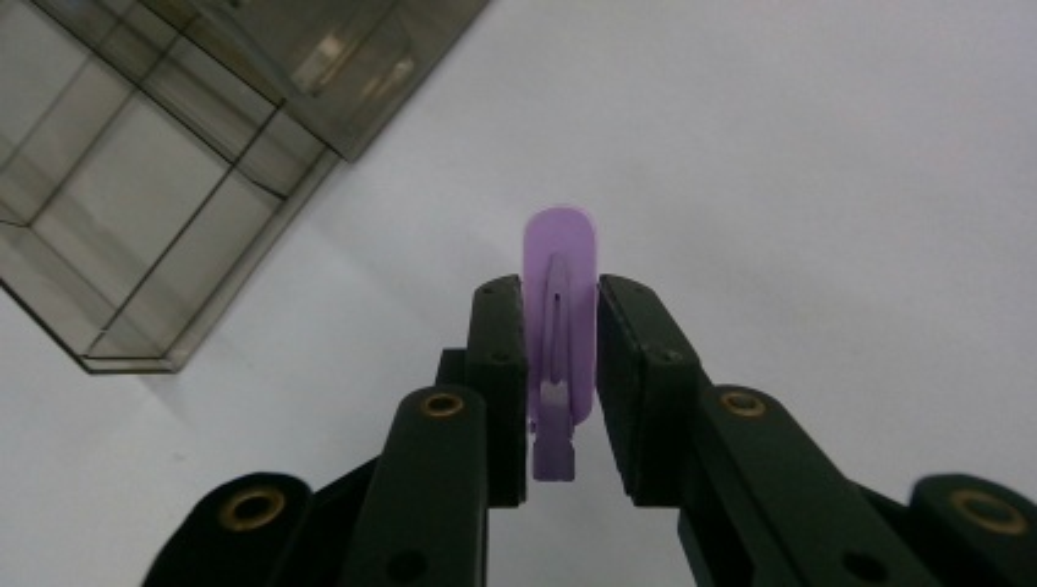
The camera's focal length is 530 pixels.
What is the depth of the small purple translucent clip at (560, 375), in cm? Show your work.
Physical size: about 4.6 cm
Edge pixels: (560, 209), (560, 480)
Apparent size = 480 - 209 = 271 px
Depth = focal length * physical size / apparent size = 530 * 4.6 / 271 = 9.0 cm
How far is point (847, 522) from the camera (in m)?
0.05
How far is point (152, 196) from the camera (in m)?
0.18
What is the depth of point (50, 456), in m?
0.17
